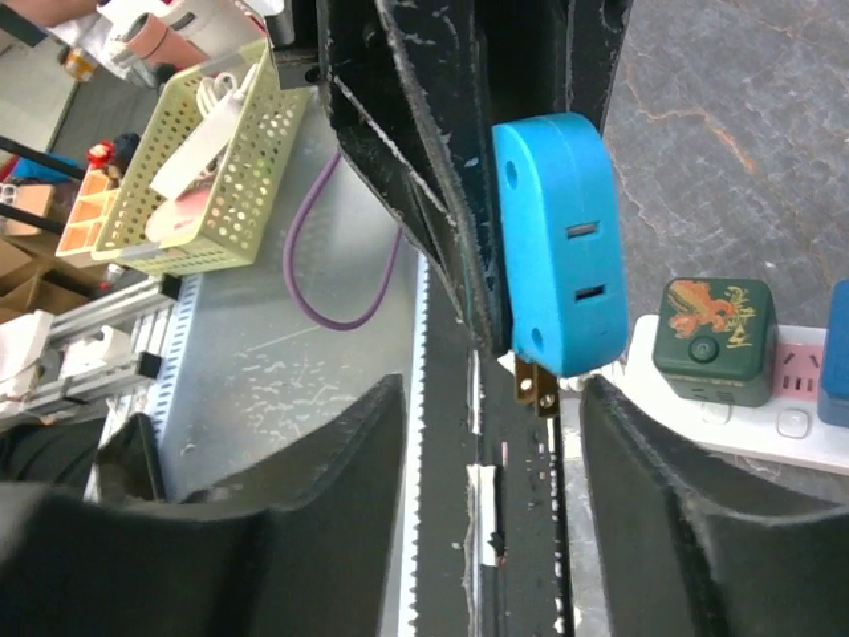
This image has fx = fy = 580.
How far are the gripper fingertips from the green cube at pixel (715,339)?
about 7 in
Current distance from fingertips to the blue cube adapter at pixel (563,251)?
about 2 in
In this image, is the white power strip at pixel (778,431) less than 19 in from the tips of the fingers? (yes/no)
yes
